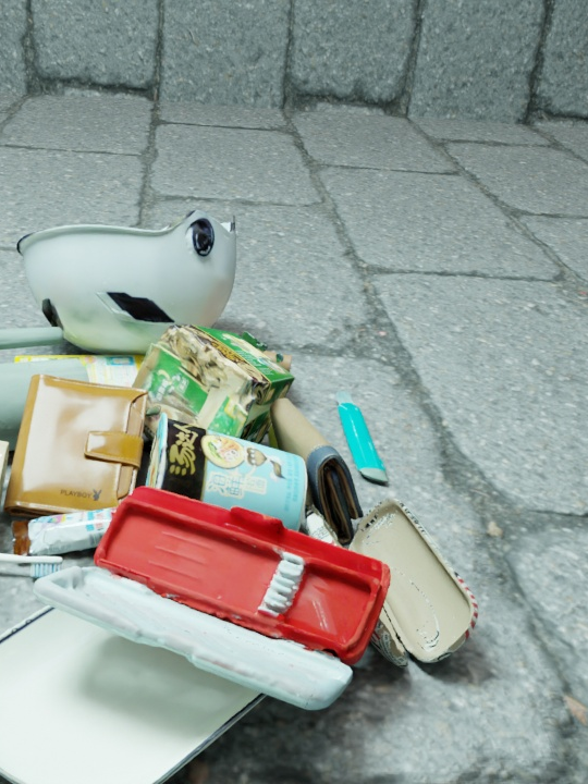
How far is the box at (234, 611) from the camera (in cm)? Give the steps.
Endpoints: (38, 579), (336, 699)
True size ~ 20.9 cm
Size in the image = sqrt((336 - 38)**2 + (699 - 579)**2) = 321 px
Focal length ~ 1000 px
Depth = focal length * true size / size in the image = 1000 * 20.9 / 321 = 65.1 cm
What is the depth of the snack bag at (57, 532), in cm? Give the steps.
Endpoints: (14, 539), (107, 528)
True size ~ 7.5 cm
Size in the image = sqrt((107 - 14)**2 + (539 - 528)**2) = 94 px
Depth = focal length * true size / size in the image = 1000 * 7.5 / 94 = 79.8 cm
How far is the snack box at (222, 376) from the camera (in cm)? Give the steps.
Endpoints: (143, 360), (284, 396)
True size ~ 13.3 cm
Size in the image = sqrt((284 - 143)**2 + (396 - 360)**2) = 146 px
Depth = focal length * true size / size in the image = 1000 * 13.3 / 146 = 91.1 cm
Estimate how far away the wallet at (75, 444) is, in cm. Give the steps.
Endpoints: (15, 444), (143, 444)
True size ~ 10.9 cm
Size in the image = 143 - 15 = 128 px
Depth = focal length * true size / size in the image = 1000 * 10.9 / 128 = 85.2 cm
